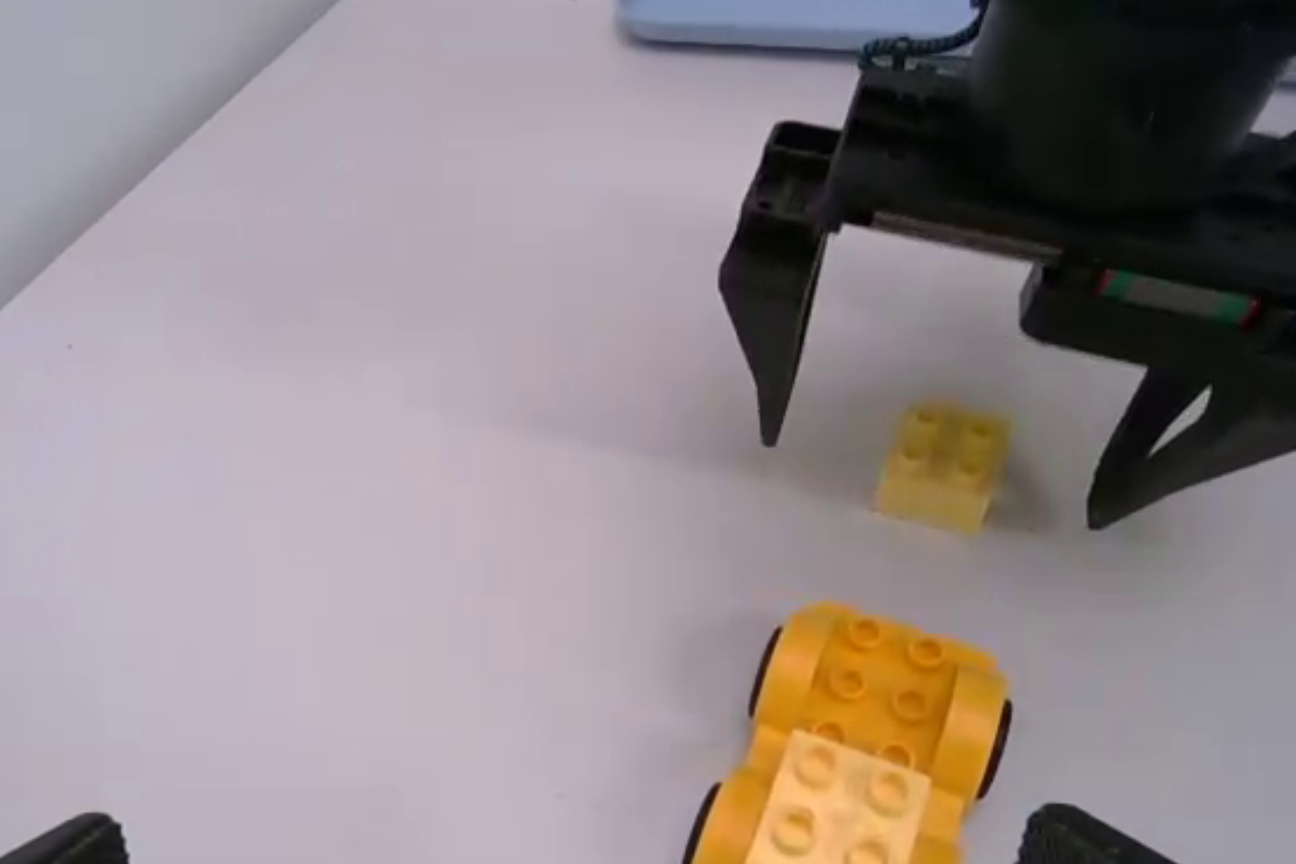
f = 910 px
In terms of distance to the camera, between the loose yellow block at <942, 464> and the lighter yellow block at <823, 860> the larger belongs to the loose yellow block.
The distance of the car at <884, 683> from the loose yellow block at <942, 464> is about 3 in.
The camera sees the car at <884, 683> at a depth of 9 in.
